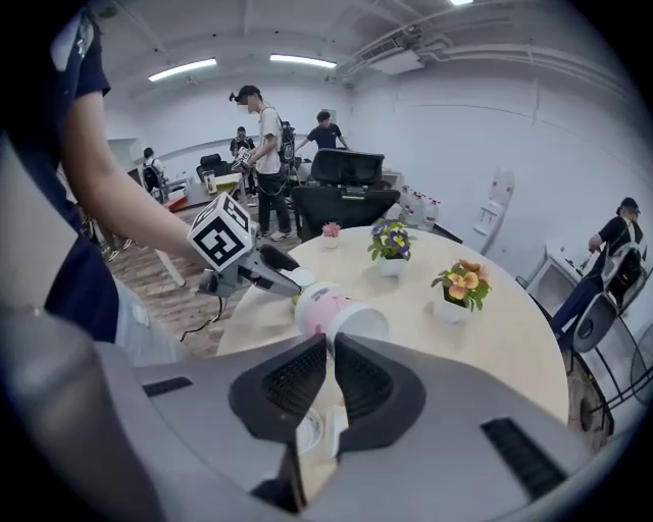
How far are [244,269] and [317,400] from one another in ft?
0.767

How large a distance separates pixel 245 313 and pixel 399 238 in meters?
0.388

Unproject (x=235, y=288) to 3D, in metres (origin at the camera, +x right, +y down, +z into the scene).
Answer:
(-0.149, 0.045, 0.216)

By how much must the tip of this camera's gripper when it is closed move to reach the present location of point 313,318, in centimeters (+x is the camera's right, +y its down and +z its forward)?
(-0.7, -0.5, 1.2)

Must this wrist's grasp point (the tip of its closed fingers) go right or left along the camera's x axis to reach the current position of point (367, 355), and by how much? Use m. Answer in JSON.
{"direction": "right", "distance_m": 0.027}

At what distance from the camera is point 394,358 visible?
0.071 m

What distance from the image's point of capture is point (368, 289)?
37.9 cm

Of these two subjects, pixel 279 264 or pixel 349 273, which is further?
pixel 349 273

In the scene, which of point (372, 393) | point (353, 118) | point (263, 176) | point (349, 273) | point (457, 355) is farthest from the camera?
point (353, 118)

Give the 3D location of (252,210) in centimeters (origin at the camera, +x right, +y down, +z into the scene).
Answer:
(-147.2, -90.9, 264.7)

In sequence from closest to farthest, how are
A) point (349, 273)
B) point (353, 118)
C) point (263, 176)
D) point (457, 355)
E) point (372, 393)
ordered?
point (372, 393)
point (457, 355)
point (349, 273)
point (263, 176)
point (353, 118)

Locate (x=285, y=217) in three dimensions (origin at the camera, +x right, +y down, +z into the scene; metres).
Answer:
(-0.584, -0.527, 1.889)

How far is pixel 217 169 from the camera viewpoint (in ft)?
6.594

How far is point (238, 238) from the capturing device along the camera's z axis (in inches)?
6.99

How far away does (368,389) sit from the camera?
68 millimetres

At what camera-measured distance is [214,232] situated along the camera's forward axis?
0.164m

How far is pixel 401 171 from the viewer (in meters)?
2.691

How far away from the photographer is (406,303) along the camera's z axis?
0.344 meters

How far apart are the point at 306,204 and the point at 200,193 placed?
3.675 feet

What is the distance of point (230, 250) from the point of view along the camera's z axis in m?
0.180

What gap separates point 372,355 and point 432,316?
0.327 m

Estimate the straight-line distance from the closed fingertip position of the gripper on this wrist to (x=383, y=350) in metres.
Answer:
0.046

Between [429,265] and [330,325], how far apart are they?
18.67 inches

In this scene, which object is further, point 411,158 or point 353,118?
point 353,118

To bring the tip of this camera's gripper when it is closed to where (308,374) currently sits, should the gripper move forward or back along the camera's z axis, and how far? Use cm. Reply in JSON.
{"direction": "back", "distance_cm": 2.2}

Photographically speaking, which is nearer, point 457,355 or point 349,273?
point 457,355

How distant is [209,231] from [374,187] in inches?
26.78
